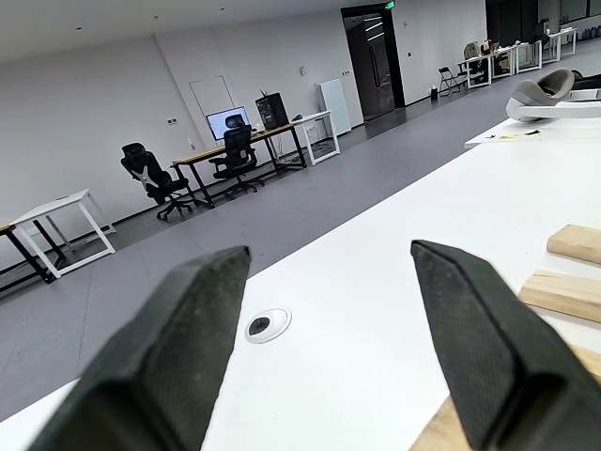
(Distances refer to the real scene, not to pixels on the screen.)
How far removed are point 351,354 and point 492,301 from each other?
0.252 meters

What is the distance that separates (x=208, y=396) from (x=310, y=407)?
0.212 metres

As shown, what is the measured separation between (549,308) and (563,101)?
0.885 meters

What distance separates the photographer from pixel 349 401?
24.7cm

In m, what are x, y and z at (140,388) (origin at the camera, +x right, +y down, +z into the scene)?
(-0.030, 0.026, 0.049)

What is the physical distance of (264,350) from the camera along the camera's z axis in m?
0.326

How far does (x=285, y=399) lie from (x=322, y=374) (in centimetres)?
4.2

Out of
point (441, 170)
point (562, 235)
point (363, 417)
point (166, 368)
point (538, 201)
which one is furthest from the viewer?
point (441, 170)

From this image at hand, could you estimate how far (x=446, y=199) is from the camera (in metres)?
0.562

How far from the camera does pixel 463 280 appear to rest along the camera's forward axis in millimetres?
67

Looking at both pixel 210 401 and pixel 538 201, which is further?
pixel 538 201

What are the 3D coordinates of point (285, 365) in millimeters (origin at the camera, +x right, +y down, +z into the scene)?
(-26, 133, 298)

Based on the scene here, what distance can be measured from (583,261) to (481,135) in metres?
0.749

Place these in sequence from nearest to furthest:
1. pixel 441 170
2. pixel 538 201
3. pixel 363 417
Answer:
pixel 363 417 < pixel 538 201 < pixel 441 170

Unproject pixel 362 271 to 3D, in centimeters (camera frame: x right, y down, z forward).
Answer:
(7.7, 4.6, 41.7)

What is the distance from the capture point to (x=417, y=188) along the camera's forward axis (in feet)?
2.148

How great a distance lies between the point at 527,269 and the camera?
32.9 centimetres

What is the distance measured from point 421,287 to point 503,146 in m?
0.888

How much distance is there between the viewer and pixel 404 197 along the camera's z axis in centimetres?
62.6

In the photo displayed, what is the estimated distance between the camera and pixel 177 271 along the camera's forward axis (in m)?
0.071

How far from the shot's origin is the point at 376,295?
1.189 feet

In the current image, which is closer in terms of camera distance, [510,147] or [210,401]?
[210,401]

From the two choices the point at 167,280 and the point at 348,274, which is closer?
the point at 167,280
